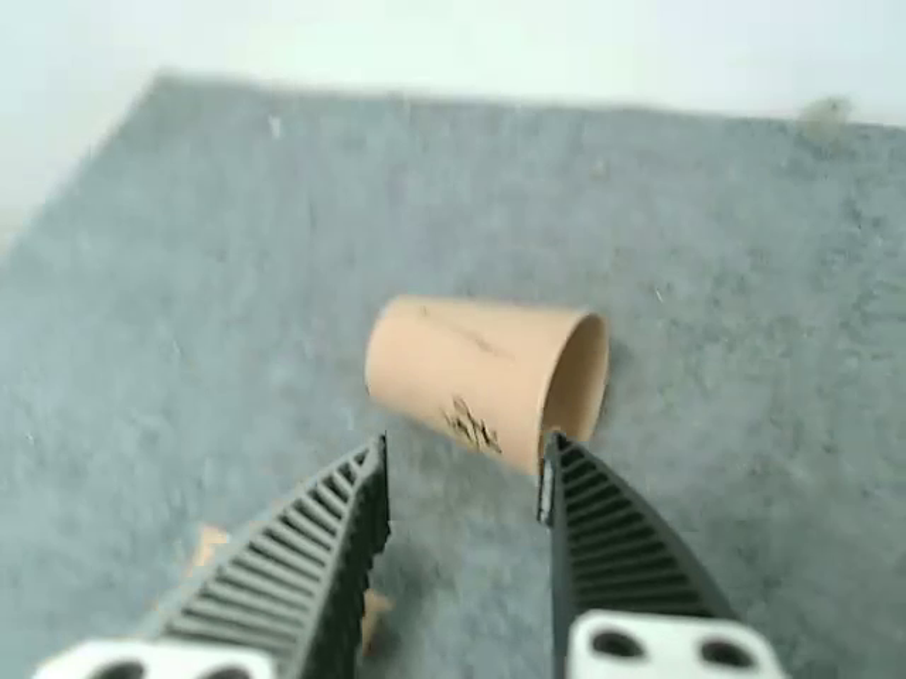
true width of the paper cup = 2.3 inches.
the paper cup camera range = 9.3 inches.
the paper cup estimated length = 4.0 inches.
